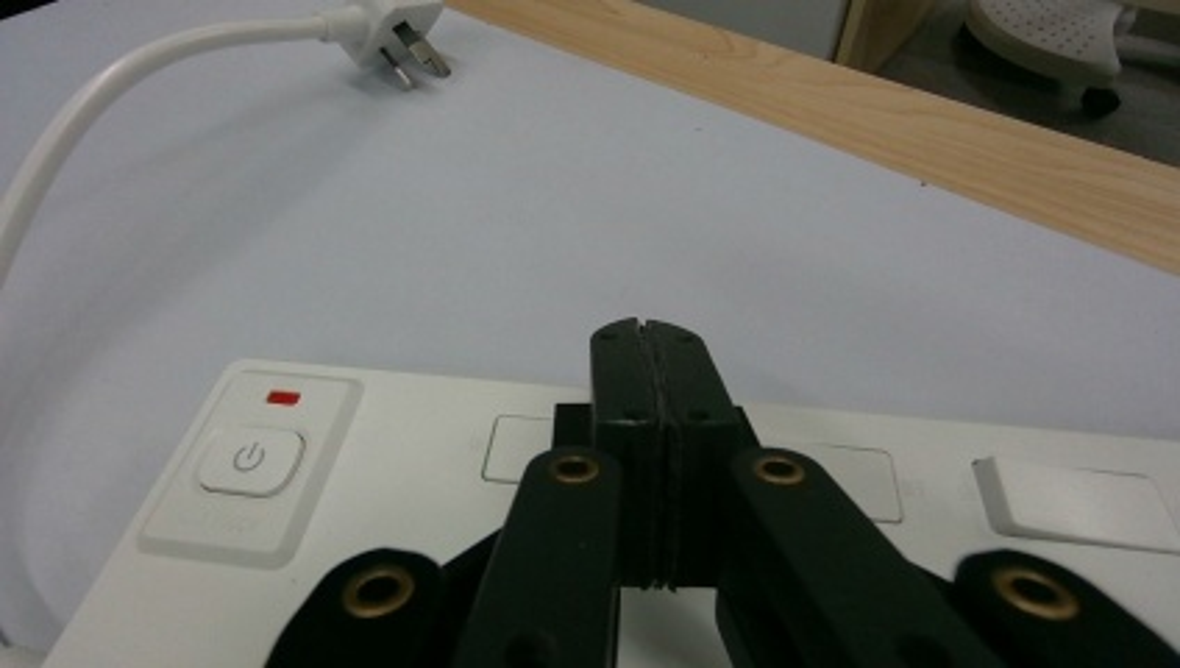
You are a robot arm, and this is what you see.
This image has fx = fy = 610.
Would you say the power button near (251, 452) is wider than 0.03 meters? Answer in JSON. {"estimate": false}
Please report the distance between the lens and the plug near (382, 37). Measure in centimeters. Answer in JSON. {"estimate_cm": 23.2}
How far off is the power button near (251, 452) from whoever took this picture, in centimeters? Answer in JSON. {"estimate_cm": 11.3}
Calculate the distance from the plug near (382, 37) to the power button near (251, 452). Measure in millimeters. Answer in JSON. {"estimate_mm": 182}
